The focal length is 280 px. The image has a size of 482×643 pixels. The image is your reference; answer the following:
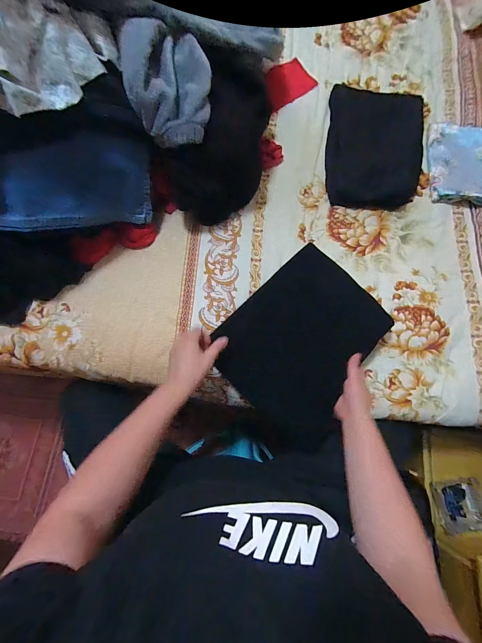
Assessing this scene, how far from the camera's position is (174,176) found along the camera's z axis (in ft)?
1.82

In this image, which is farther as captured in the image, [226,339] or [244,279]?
[244,279]

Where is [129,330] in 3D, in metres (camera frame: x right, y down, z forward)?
(-0.228, 0.019, 0.572)

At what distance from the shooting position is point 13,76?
362 millimetres

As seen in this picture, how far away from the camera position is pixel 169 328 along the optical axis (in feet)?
1.88

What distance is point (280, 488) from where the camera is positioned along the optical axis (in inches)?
21.02

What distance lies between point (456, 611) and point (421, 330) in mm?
562

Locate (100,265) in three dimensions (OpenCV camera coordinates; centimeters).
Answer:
(-30.5, -12.2, 60.9)

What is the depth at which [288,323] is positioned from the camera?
2.014 ft

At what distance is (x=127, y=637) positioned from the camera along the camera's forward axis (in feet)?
0.60

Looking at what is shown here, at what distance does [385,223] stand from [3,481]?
146.5 centimetres

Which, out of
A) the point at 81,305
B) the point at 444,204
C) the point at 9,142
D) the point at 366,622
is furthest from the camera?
the point at 444,204

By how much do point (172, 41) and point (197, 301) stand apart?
18.05 inches

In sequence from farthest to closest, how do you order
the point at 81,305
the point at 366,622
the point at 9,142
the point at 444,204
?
the point at 444,204, the point at 81,305, the point at 9,142, the point at 366,622

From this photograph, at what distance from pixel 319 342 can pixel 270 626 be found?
45.2 cm

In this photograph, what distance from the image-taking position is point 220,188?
1.922 ft

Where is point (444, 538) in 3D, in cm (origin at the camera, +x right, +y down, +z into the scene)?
(46.1, 49.1, 63.2)

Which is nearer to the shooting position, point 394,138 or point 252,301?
point 252,301

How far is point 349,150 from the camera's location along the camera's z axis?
0.69m

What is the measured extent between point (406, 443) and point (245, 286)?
58.4cm

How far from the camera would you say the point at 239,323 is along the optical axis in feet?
2.03

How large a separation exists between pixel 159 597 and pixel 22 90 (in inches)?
22.88

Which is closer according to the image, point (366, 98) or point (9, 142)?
point (9, 142)
